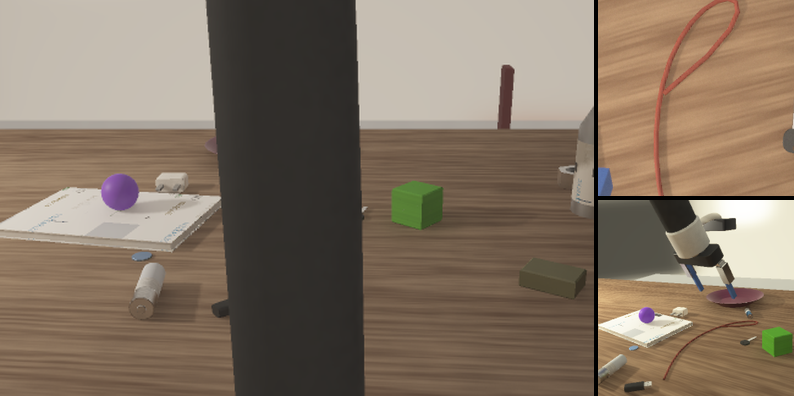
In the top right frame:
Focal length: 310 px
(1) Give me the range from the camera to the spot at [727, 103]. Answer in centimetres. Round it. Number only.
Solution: 23
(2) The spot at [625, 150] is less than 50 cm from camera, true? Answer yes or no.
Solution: Yes.
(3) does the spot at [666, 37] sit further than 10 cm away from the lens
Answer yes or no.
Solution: Yes.
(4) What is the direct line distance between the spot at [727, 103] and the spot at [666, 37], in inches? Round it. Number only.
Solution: 3
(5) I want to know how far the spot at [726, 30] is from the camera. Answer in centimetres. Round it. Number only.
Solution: 23
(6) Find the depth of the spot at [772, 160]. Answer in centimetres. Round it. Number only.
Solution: 23
